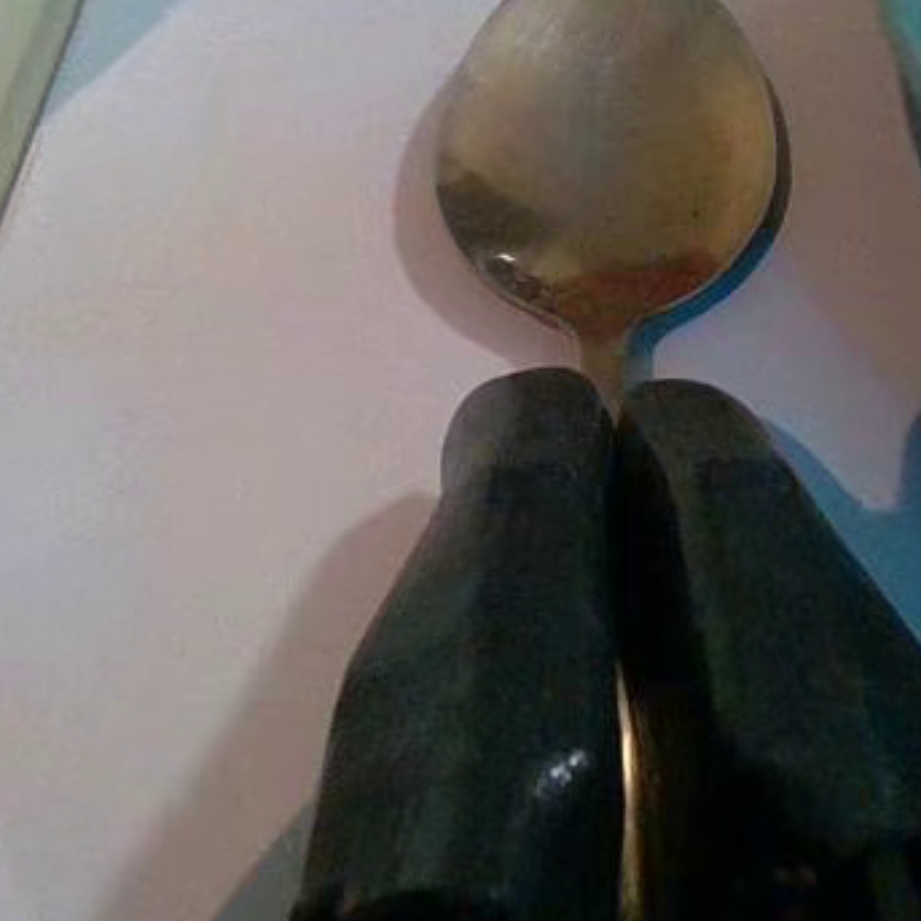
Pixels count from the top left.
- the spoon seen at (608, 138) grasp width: 4.3 centimetres
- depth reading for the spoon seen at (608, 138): 12.7 centimetres
